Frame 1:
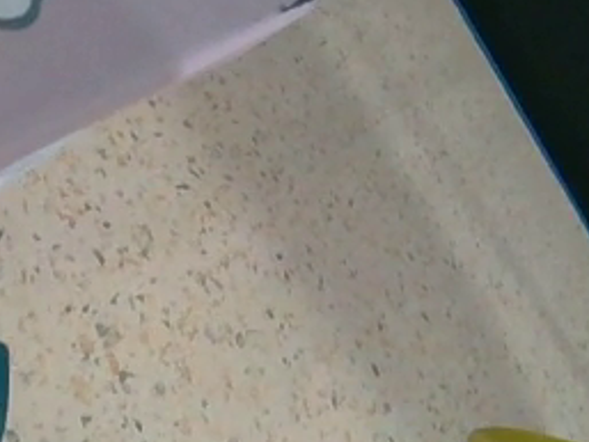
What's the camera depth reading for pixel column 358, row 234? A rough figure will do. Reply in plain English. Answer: It's about 29 centimeters away.
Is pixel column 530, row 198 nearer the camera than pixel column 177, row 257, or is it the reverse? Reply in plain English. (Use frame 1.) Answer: Pixel column 177, row 257 is closer to the camera.
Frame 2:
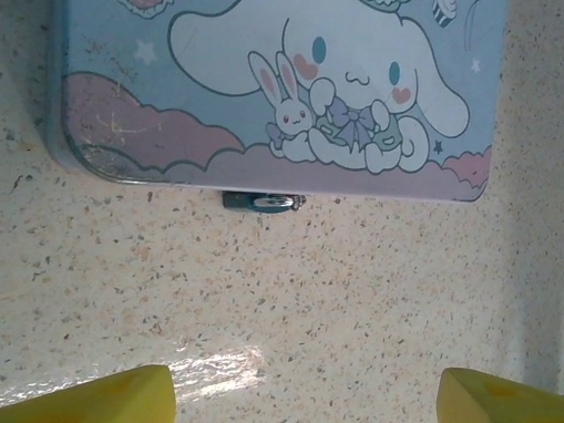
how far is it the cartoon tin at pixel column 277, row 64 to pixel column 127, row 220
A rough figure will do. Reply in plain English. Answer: Just about 9 centimeters.
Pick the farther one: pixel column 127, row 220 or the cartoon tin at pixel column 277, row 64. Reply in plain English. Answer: The more distant is pixel column 127, row 220.
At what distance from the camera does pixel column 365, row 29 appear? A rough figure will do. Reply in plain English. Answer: 15 centimeters.
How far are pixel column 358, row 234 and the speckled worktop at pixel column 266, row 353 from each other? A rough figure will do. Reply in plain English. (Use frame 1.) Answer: Roughly 8 centimeters.
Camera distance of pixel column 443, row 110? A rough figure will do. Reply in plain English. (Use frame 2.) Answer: Its depth is about 17 centimeters.
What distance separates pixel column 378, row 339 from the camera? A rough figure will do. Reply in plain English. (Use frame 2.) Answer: Depth: 27 centimeters.
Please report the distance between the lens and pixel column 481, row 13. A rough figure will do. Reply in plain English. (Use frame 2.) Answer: Estimated at 18 centimeters.
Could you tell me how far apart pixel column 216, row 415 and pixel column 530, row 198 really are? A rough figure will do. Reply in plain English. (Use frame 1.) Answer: roughly 33 centimeters
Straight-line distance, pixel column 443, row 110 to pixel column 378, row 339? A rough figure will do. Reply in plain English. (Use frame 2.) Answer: Straight line: 16 centimeters.
